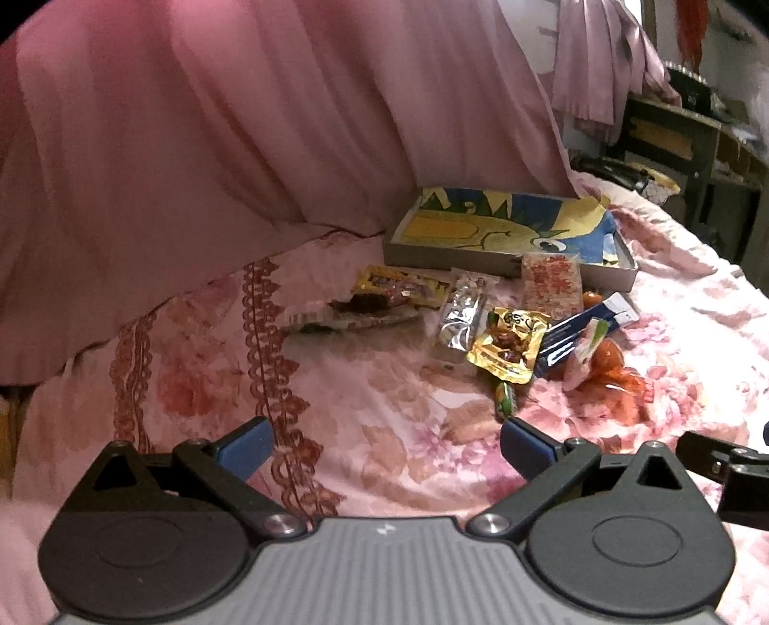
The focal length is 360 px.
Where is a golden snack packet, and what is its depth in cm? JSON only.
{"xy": [505, 350], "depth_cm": 33.9}
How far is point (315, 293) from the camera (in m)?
0.440
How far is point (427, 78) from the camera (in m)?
0.502
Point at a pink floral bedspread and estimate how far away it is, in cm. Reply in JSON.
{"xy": [378, 431], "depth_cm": 29.1}
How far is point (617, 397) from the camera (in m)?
0.304
